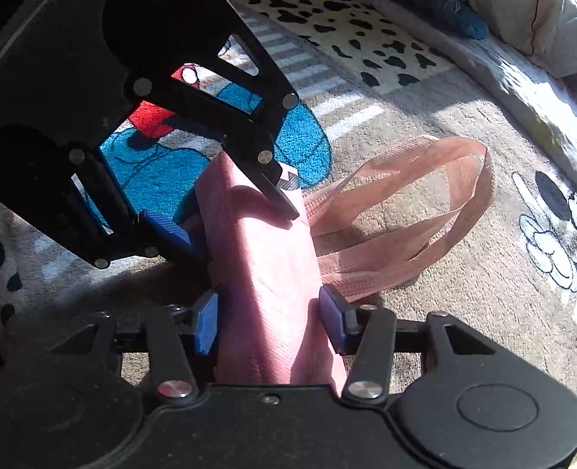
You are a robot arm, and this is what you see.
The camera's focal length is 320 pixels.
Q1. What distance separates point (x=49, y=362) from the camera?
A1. 2 inches

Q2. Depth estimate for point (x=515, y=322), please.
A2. 8 inches

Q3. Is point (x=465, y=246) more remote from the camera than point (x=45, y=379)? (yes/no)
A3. Yes

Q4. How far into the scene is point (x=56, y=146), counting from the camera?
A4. 4 inches

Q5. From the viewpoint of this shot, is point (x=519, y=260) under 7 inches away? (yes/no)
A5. No

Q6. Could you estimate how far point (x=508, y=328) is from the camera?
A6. 7 inches

